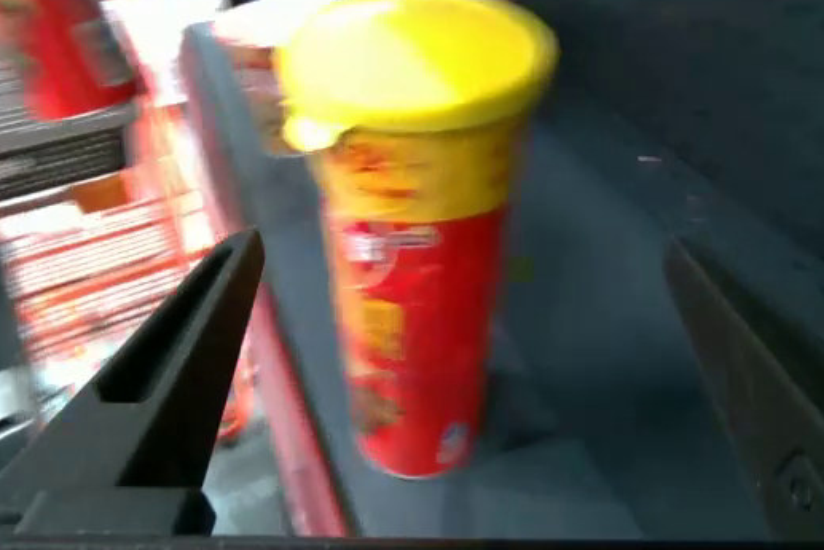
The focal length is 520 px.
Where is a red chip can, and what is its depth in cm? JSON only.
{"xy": [40, 15], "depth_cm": 27.5}
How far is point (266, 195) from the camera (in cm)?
43.1
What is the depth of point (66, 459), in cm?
6.7
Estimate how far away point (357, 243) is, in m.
0.165
